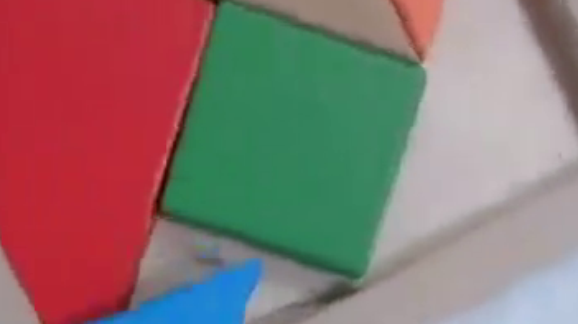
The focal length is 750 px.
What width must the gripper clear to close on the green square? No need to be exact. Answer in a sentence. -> The span of the green square from edge to edge is 3cm.
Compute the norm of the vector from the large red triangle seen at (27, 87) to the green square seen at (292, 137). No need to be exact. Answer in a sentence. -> The straight-line distance between the large red triangle and the green square is 4cm.
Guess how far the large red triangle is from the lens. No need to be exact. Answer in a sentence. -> From the lens, the large red triangle is about 11cm away.
